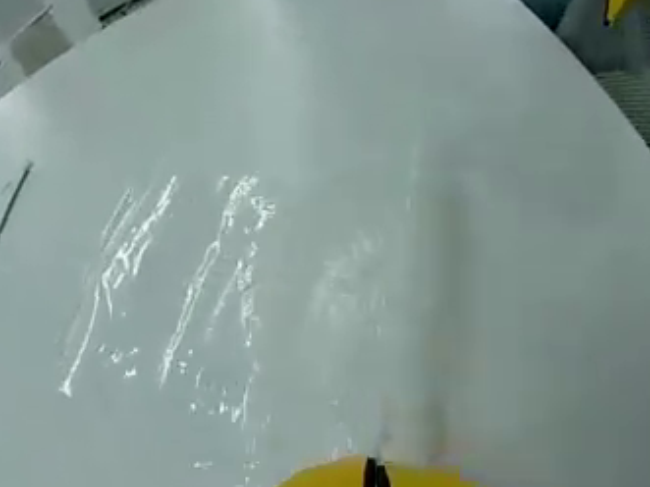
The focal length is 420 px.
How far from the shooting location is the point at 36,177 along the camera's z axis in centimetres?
40.0

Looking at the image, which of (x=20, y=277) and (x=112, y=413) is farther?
(x=20, y=277)

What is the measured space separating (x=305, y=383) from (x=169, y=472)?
0.085m

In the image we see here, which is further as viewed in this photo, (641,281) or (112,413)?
(112,413)

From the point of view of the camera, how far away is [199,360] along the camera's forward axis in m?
0.204

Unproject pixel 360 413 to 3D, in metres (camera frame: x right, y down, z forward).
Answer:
(0.014, 0.072, 0.167)

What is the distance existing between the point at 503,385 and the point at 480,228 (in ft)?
0.268

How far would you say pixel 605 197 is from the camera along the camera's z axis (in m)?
0.188

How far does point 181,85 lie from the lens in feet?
1.275

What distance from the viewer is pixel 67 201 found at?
1.107 feet

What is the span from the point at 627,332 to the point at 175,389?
224 millimetres

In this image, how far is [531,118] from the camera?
0.235 m

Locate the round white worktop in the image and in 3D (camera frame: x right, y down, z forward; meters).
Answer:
[558,283], at (0.109, 0.018, 0.172)

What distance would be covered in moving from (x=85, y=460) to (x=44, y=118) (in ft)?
1.774

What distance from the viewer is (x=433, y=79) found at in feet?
0.920

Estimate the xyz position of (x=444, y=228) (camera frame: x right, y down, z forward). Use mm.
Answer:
(61, -8, 207)

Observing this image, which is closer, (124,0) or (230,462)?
(230,462)

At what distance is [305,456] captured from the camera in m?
0.162

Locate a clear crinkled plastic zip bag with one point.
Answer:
[264,305]
